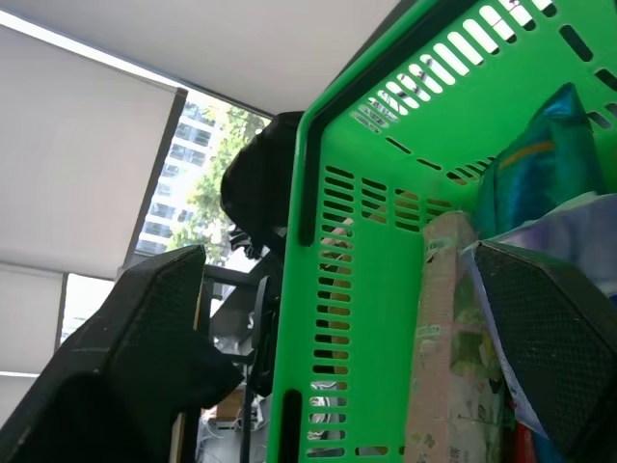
the pinkish pack located at (444, 358) depth from viewpoint: 260 mm
the blue-green bag located at (541, 164) z distance from camera: 225 mm
the point at (493, 355) camera distance: 259 mm
the point at (456, 84) camera depth: 253 mm
the point at (496, 385) depth estimate: 254 mm
camera depth of the point at (490, 394): 251 mm
the point at (533, 223) depth: 211 mm
estimated depth of the point at (544, 286): 76 mm
